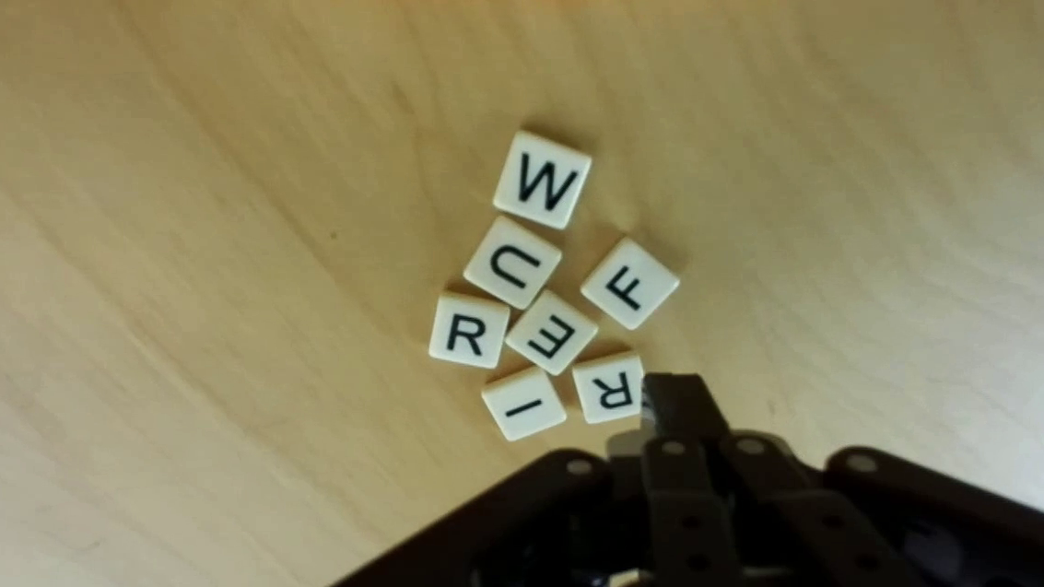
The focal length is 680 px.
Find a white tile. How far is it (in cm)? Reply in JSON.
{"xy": [545, 171], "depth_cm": 15.7}
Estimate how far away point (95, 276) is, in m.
0.169
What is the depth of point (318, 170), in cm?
15.9
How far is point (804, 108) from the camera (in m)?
0.158
